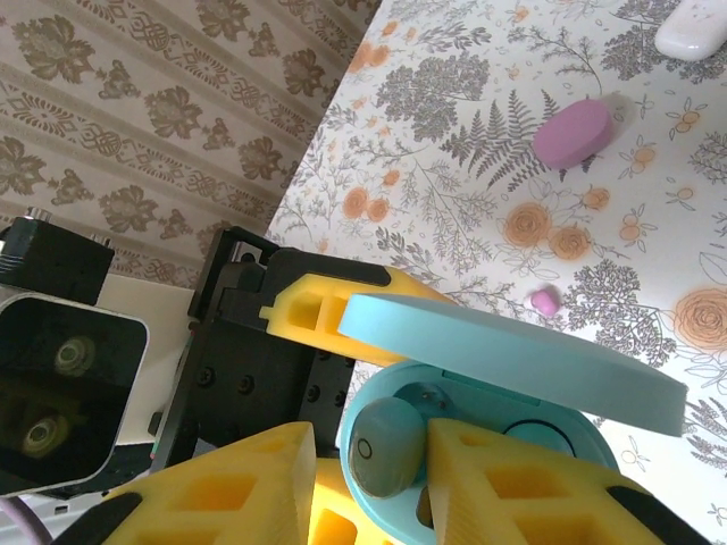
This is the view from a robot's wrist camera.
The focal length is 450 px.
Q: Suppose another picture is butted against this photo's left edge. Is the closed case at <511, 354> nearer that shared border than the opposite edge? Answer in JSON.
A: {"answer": "no"}
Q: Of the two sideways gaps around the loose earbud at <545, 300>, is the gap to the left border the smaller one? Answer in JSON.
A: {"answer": "no"}
